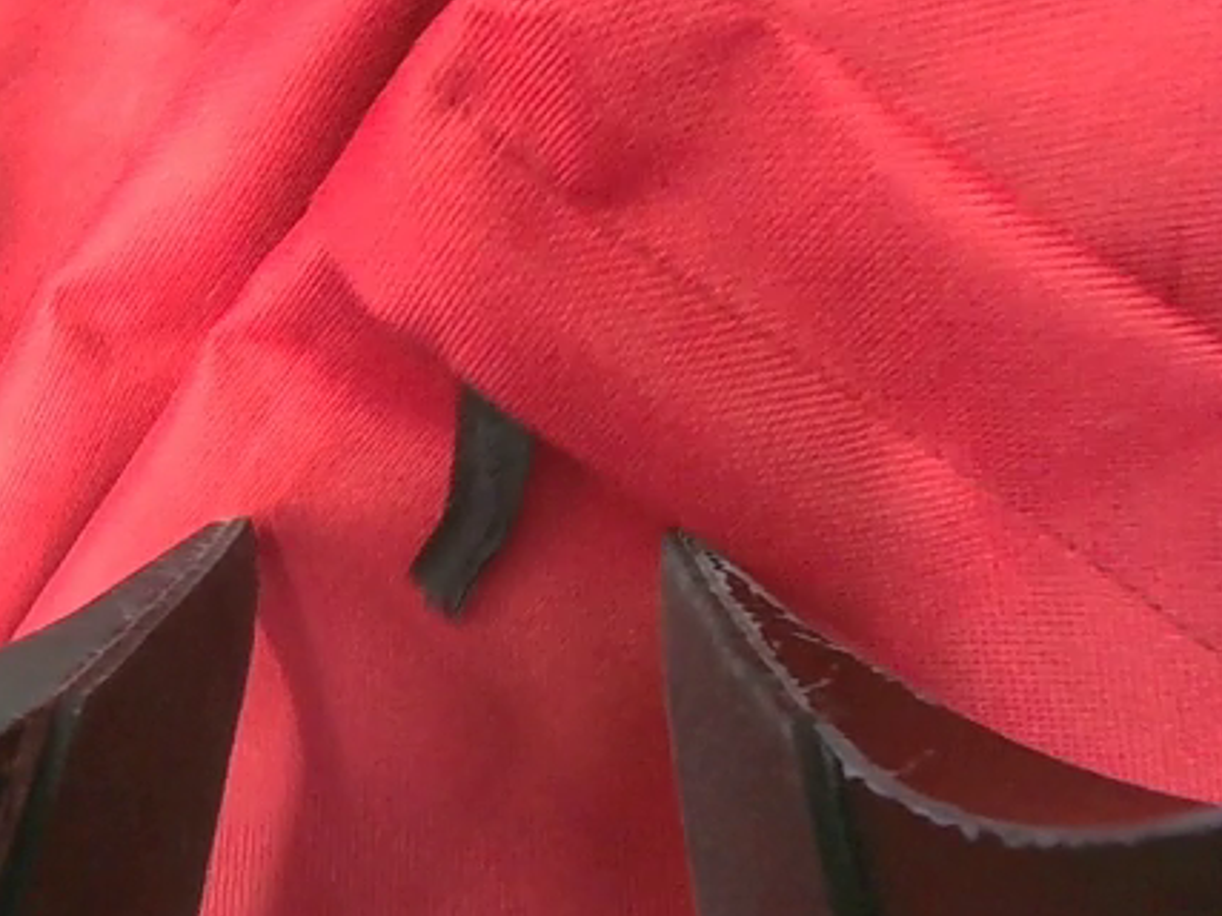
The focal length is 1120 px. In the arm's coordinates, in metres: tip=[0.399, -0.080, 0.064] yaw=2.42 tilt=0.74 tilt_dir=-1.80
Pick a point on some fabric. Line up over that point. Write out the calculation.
Fabric: at (911, 201)
Going straight down, the gripper lands at: (458, 559)
Error right in the image ≈ 0.054 m
Error up in the image ≈ 0.049 m
Image right, in the arm's axes = (cos(yaw), sin(yaw)) = (cos(2.42), sin(2.42)) = (-0.751, 0.661)
Image up, in the arm's axes = (-sin(yaw), cos(yaw)) = (-0.661, -0.751)
Move = error right * image right + error up * image up = 0.054 * (-0.751, 0.661) + 0.049 * (-0.661, -0.751) = (-0.073, -0.001) m
Target = tip + move = (0.399, -0.080) + (-0.073, -0.001) = (0.326, -0.081) m
Distance to move = sqrt((-0.073)^2 + (-0.001)^2) = 0.073 m
Lined up before the move (within 0.02 m)? 0.073 >= 0.02, so no
